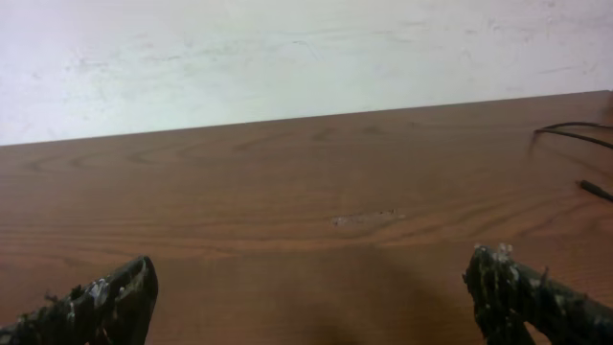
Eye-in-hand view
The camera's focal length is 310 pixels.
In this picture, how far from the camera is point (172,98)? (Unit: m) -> 0.601 m
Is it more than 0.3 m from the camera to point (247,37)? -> yes
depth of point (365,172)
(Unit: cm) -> 43.5 cm
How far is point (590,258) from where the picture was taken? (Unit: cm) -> 28.2 cm
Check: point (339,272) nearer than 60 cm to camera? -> yes
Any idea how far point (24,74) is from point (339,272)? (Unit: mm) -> 688 mm
